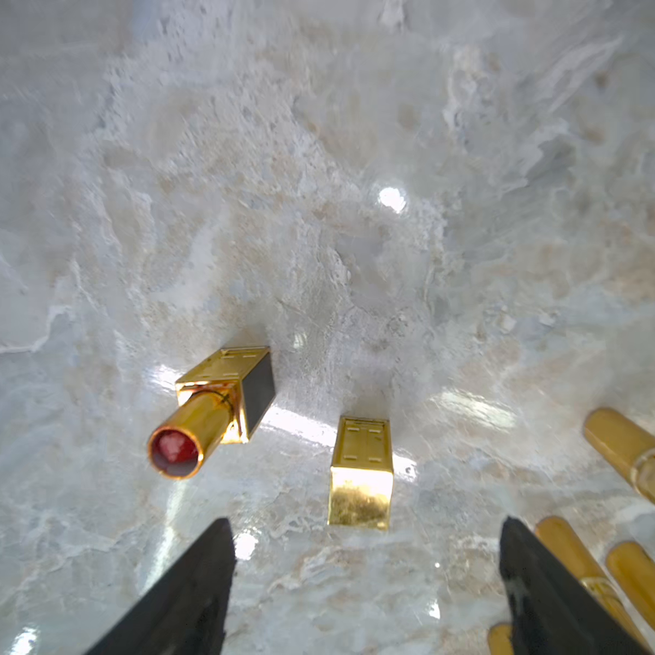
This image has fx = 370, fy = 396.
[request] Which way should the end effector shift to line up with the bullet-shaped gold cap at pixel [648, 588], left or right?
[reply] right
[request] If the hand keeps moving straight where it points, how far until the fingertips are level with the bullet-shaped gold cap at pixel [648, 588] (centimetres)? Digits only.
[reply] 3.3
